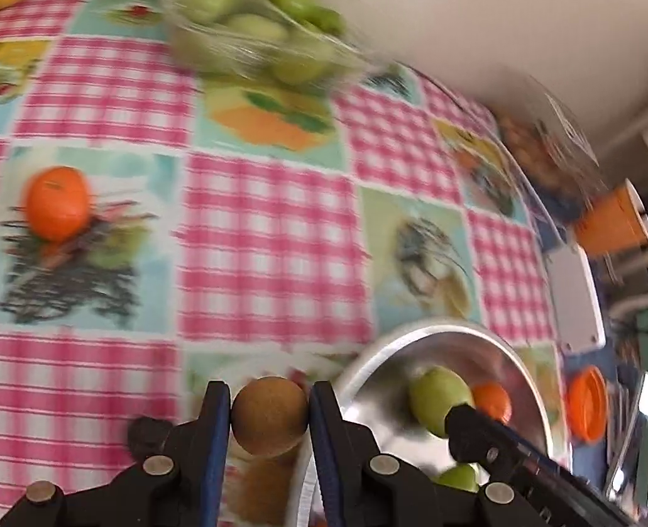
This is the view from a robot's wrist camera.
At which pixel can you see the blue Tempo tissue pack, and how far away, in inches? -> not found
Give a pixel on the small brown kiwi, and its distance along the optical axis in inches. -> (268, 416), 4.3 inches
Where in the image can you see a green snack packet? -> green snack packet not visible
